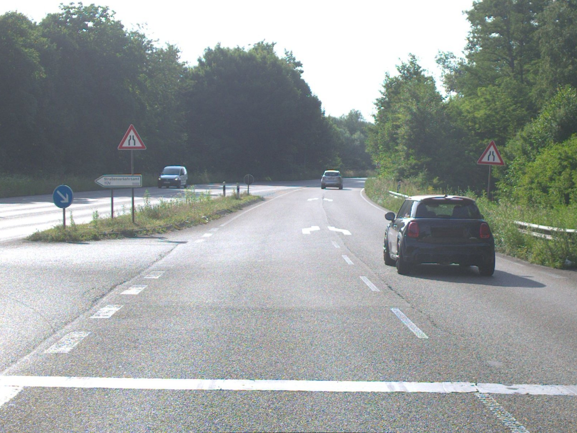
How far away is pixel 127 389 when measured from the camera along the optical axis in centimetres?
930

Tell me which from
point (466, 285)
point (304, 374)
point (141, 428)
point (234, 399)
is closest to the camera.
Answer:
point (141, 428)

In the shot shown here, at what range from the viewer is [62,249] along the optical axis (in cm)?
2704

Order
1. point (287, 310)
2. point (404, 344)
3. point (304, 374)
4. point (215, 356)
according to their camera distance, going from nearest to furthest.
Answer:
point (304, 374), point (215, 356), point (404, 344), point (287, 310)

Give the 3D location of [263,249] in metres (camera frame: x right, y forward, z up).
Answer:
(-0.58, 28.46, -0.76)

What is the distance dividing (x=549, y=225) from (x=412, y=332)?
15454mm

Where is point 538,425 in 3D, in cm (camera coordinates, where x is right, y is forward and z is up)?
(165, 819, -138)

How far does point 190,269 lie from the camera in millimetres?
21968

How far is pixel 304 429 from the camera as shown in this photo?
7933 mm

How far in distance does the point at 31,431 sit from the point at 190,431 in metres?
0.99

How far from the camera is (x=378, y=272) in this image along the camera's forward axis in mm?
22319

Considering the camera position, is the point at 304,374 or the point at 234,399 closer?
the point at 234,399

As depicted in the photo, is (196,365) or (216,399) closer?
(216,399)

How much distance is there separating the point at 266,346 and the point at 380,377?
219 centimetres

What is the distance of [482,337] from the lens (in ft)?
42.9

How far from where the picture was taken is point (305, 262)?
24.2m

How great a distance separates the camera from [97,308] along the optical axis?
15.3m

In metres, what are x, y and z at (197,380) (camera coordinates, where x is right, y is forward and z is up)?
(-0.73, 9.80, -1.29)

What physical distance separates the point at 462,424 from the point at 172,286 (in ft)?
35.1

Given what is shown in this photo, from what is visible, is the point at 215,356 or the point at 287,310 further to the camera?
the point at 287,310

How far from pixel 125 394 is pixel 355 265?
50.0 feet

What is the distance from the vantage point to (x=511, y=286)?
65.2 feet

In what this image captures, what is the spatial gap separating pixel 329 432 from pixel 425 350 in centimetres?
414
